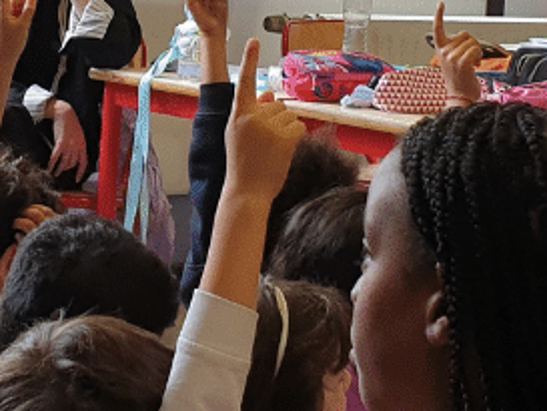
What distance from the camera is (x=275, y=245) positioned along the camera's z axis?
77.6 inches

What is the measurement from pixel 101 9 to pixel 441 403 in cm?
300

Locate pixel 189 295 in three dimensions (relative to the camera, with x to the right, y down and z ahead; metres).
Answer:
(-0.10, 0.11, 1.93)

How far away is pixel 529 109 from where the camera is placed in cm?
90

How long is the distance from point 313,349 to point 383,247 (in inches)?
22.0

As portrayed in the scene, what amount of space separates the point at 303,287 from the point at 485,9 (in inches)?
176

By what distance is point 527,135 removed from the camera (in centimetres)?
87

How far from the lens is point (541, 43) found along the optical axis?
3.73 m

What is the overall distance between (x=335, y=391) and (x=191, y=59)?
2.18 meters

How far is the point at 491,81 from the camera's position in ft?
11.0

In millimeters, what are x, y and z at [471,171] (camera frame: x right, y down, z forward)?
(105, -18, 853)

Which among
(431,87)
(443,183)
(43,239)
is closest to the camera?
(443,183)

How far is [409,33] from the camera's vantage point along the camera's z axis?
5.21m

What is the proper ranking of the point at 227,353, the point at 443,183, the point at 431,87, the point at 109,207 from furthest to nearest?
the point at 109,207
the point at 431,87
the point at 227,353
the point at 443,183

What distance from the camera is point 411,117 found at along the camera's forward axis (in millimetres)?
2997

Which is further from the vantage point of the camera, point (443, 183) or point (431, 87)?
point (431, 87)

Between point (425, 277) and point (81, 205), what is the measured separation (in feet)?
9.34

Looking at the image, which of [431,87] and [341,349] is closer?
[341,349]

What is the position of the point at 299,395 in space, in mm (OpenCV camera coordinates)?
(24, 170, 1457)

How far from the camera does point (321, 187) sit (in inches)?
88.2

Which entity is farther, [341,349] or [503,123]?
[341,349]

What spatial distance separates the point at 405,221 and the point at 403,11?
4.83 m

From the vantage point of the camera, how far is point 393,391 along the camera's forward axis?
2.97ft
